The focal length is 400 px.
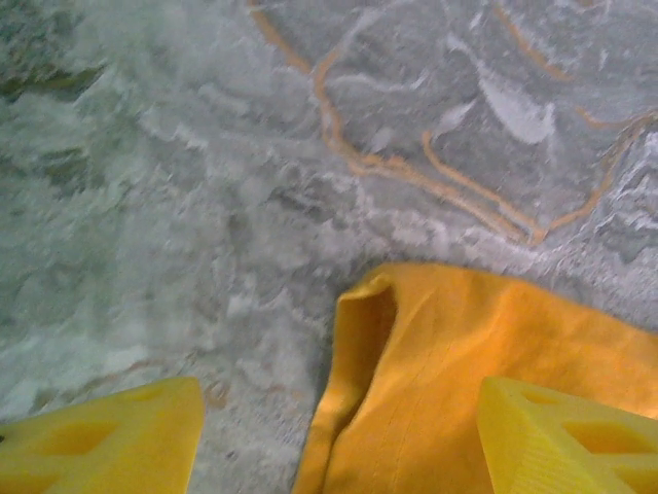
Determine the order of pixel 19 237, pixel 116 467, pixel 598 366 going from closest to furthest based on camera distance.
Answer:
1. pixel 116 467
2. pixel 19 237
3. pixel 598 366

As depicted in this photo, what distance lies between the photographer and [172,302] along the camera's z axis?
11.1 centimetres

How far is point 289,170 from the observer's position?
11.1 centimetres

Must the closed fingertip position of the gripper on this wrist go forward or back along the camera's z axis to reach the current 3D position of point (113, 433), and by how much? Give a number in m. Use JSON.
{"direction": "back", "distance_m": 0.027}

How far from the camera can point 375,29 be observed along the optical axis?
110mm

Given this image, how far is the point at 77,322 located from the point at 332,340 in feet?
0.23

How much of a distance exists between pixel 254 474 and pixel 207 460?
0.01m

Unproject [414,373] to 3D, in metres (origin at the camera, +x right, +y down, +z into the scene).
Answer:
(0.023, 0.036, 0.115)

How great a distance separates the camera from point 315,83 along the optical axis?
10.9cm

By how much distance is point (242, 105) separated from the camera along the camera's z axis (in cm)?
10.7

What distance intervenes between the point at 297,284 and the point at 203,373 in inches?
1.45

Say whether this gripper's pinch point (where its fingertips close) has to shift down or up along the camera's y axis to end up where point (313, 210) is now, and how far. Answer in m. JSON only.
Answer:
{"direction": "up", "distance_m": 0.045}

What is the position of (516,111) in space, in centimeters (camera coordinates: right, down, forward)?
(5.4, -4.0, 11.9)

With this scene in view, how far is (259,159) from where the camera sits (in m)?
0.11

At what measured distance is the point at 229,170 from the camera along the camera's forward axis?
10.9 centimetres

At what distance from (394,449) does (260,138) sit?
0.10m

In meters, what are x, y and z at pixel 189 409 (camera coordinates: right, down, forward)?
(-0.031, 0.035, 0.087)

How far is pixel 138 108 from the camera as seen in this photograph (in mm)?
103

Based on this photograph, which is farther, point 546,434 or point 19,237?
point 19,237

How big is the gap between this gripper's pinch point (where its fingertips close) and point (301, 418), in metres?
0.03

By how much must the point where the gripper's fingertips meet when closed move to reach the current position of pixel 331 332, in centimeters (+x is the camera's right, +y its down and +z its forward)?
(-0.2, -1.0, 2.6)

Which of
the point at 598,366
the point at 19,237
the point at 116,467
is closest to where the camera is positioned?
the point at 116,467

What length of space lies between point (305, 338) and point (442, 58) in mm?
89

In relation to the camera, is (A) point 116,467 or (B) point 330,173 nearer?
(A) point 116,467

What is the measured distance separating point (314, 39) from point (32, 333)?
0.11 meters

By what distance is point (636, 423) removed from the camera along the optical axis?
67 mm

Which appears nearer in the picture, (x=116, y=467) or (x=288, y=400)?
(x=116, y=467)
